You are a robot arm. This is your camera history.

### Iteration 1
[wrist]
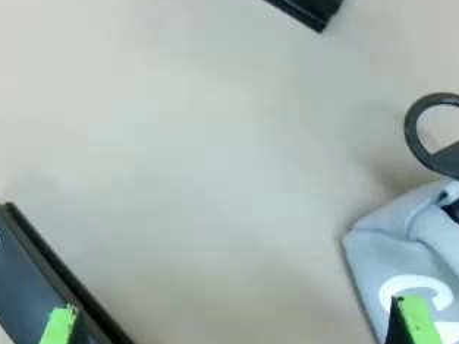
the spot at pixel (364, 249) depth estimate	9.7 in
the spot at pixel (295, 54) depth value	10.4 in
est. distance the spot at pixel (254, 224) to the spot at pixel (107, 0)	5.2 in

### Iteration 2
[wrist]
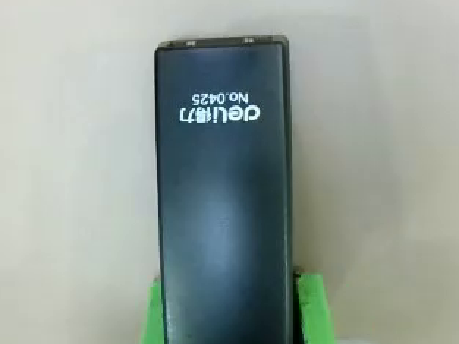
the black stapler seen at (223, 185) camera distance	4.2 in
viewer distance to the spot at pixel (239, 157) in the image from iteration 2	4.2 in
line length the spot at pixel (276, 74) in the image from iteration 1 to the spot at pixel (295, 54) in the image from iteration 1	0.6 in
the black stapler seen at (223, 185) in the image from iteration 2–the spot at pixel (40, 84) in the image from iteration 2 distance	2.8 in
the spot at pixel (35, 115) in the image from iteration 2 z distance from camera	5.8 in
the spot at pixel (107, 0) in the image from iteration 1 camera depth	9.9 in
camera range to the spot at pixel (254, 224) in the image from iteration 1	9.9 in
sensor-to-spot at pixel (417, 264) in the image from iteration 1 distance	9.1 in
